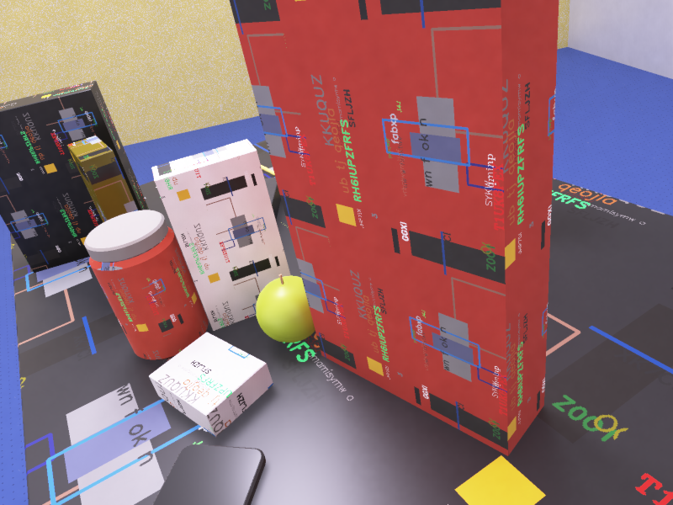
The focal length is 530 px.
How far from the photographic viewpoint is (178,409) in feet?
1.494

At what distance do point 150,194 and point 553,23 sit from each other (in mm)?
787

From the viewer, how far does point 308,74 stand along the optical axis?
313 millimetres

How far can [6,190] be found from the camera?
0.675 metres

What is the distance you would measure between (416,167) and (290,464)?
0.789 ft

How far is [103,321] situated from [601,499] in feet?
1.684

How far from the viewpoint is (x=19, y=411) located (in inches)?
59.86

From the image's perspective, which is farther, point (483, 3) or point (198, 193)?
point (198, 193)

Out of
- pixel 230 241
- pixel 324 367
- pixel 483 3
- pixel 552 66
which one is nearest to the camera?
pixel 483 3

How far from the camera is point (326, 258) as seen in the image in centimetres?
39.8

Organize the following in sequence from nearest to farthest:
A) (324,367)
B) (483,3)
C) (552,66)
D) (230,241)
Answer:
(483,3) → (552,66) → (324,367) → (230,241)

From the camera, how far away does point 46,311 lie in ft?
2.099

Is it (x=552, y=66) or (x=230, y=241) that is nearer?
(x=552, y=66)

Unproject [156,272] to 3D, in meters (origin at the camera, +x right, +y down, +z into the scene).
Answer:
(-0.162, 0.018, 0.473)

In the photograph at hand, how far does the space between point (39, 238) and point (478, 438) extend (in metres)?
0.627

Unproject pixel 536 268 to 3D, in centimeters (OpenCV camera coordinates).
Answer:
(11.9, 1.0, 31.4)

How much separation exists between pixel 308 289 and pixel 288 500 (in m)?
0.160

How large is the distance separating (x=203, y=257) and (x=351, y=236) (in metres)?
0.199

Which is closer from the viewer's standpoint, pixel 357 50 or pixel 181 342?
pixel 357 50

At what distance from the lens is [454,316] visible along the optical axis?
32.9 centimetres

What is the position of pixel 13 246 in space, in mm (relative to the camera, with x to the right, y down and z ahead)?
(-508, -10, 827)

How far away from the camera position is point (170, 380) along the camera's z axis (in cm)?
45.3

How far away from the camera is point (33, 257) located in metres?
0.724
